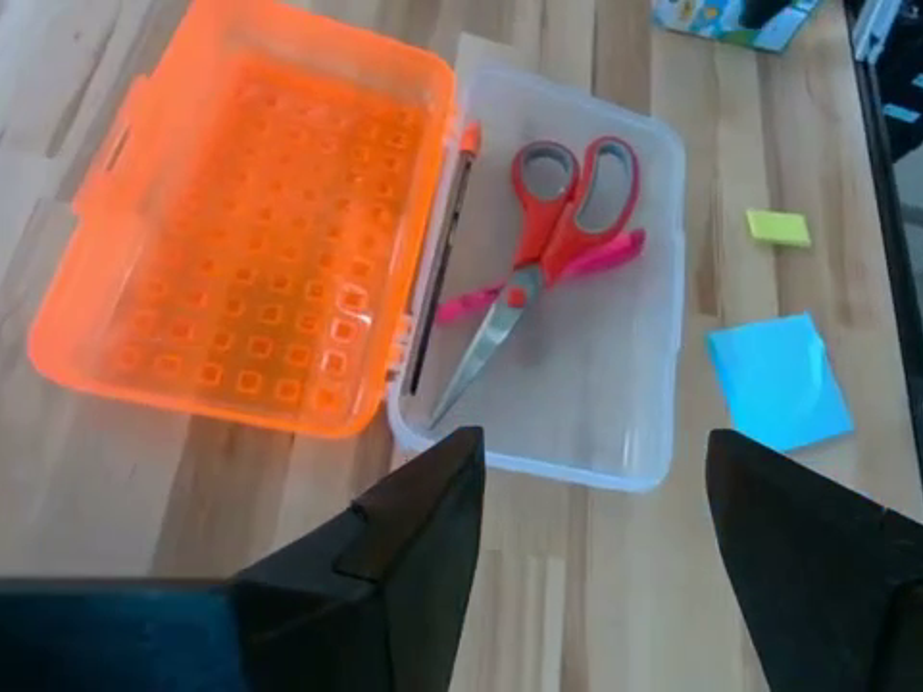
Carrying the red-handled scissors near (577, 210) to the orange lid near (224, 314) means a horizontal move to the left in the frame.
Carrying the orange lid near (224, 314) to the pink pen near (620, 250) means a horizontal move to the right in the frame.
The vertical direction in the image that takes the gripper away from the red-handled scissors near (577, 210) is down.
